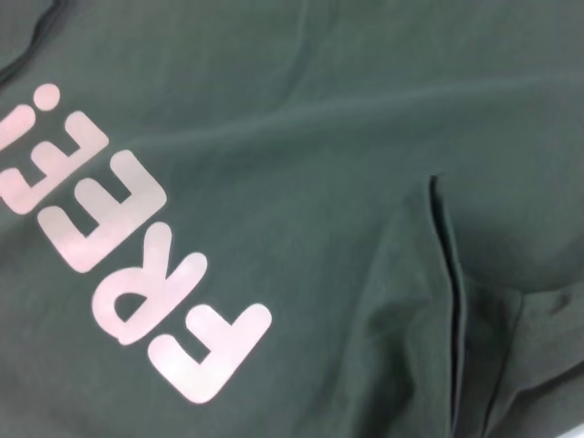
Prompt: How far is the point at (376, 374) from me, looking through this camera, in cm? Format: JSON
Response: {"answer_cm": 21.2}

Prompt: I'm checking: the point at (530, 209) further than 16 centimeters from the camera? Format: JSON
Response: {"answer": true}

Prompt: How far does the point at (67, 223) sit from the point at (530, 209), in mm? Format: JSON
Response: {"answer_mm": 200}

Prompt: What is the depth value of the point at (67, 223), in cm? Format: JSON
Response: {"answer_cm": 25.4}

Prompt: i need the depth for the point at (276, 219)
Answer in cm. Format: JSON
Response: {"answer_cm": 23.9}

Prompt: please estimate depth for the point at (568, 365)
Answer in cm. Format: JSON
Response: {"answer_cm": 20.3}

